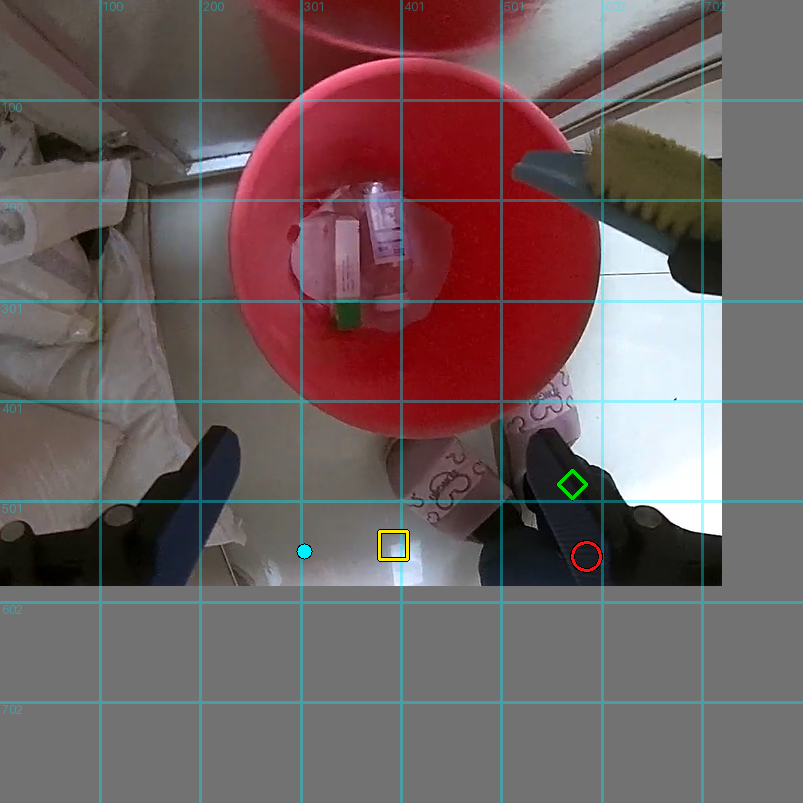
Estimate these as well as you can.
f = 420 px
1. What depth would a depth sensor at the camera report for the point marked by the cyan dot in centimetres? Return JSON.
{"estimate_cm": 40.5}
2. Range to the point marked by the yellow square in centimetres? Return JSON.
{"estimate_cm": 42.0}
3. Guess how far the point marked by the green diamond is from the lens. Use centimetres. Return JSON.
{"estimate_cm": 7.8}
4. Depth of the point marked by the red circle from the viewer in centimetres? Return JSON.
{"estimate_cm": 6.5}
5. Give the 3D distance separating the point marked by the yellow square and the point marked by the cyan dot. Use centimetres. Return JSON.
{"estimate_cm": 10.5}
